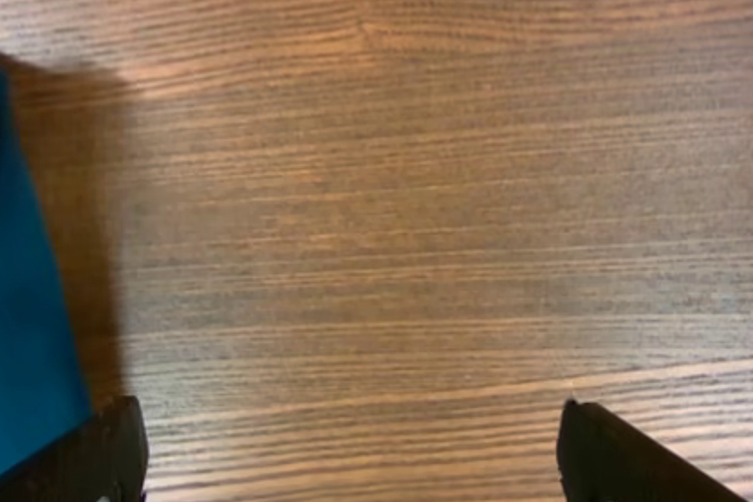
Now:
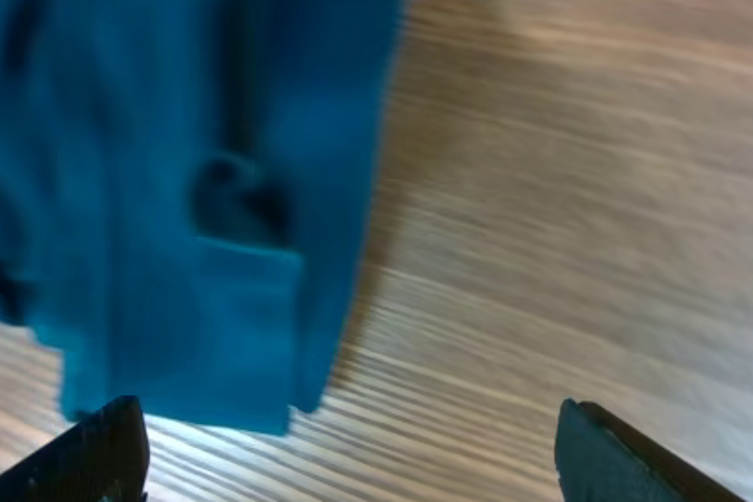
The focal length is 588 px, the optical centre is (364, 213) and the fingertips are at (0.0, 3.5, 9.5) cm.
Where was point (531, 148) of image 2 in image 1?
[197, 176]
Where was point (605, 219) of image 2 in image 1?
[290, 214]
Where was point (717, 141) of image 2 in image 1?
[346, 114]
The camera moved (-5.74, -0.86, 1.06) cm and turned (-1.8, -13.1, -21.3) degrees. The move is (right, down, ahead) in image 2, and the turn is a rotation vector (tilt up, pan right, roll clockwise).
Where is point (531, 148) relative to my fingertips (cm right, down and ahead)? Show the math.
Match in image 1: (197, 176)
Lens distortion: small
Without the rotation = (197, 176) rotated by (1.8, 13.1, 21.3) degrees = (360, 127)
Disparity in x = 360 - 531 = -171 px
Pixels from centre = 360 - 364 = -4 px
Depth = (focal length * move right - pixels from centre * move ahead) / disparity = (588 * (-5.74) - (-4) * 1.06) / (-171) = (-3375.12 - (-4.24)) / (-171) = -3370.88 / (-171) = 19.7 cm
Right of the camera = (x - centre x) * depth / focal length = (531 - 364) * 19.7 / 588 = 5.6 cm
Down from the camera = (y - centre y) * depth / focal length = (148 - 213) * 19.7 / 588 = -2.2 cm
Offset = (right, down, depth) - fingertips = (5.6, -2.2, 19.7) - (0.0, 3.5, 9.5) = (5.6, -5.7, 10.2) cm
Is that point where the fingertips would close? no
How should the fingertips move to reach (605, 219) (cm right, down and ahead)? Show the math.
Match in image 1: (290, 214)
Lens distortion: small
Without the rotation = (290, 214) rotated by (1.8, 13.1, 21.3) degrees = (430, 194)
Disparity in x = 430 - 605 = -175 px
Pixels from centre = 430 - 364 = 66 px
Depth = (focal length * move right - pixels from centre * move ahead) / disparity = (588 * (-5.74) - 66 * 1.06) / (-175) = (-3375.12 - 69.96) / (-175) = -3445.08 / (-175) = 19.7 cm
Right of the camera = (x - centre x) * depth / focal length = (605 - 364) * 19.7 / 588 = 8.1 cm
Down from the camera = (y - centre y) * depth / focal length = (219 - 213) * 19.7 / 588 = 0.2 cm
Offset = (right, down, depth) - fingertips = (8.1, 0.2, 19.7) - (0.0, 3.5, 9.5) = (8.1, -3.3, 10.2) cm
Is that point where the fingertips would close? no
